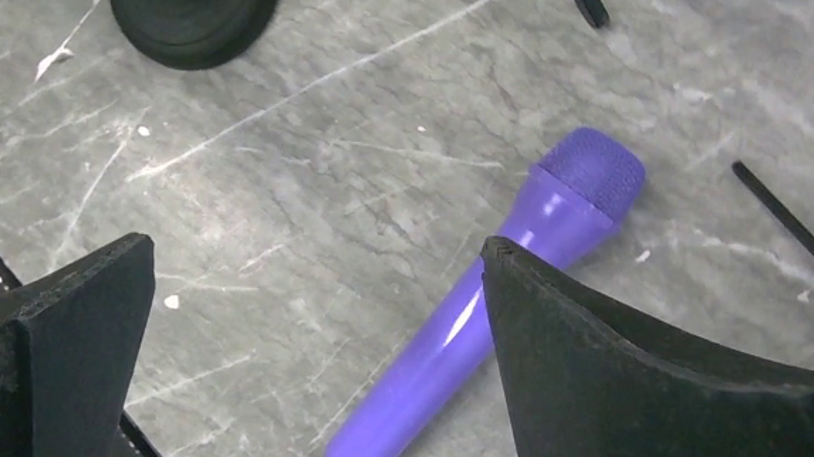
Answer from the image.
From the end effector fingertips to the purple microphone it is seventeen centimetres.
